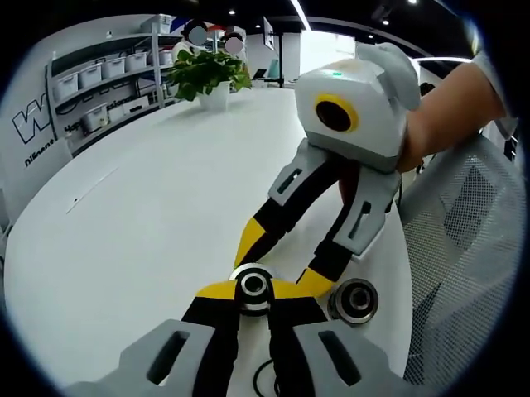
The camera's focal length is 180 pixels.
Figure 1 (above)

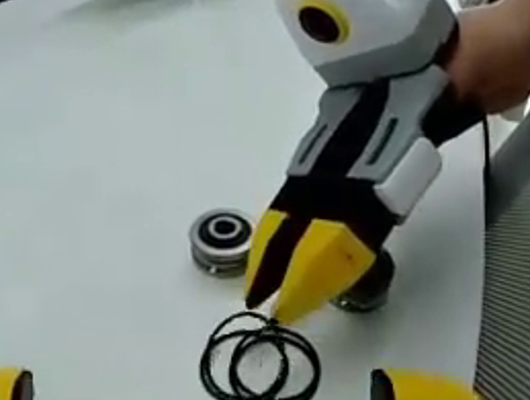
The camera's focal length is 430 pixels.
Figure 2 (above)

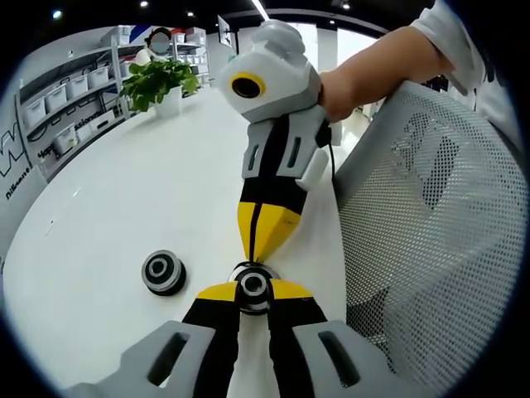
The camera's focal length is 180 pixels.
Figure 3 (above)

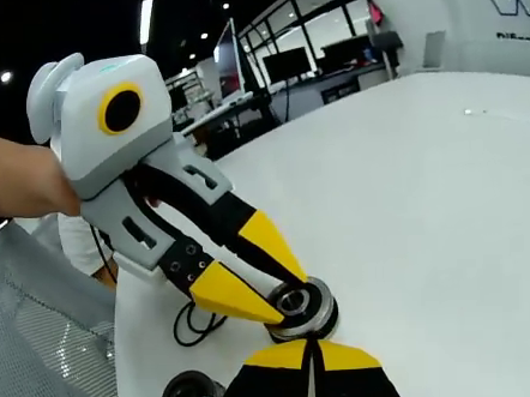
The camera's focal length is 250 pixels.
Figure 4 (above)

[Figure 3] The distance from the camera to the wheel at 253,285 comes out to 123 mm.
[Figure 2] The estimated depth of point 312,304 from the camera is 185 mm.
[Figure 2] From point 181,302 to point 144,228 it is 69 mm.
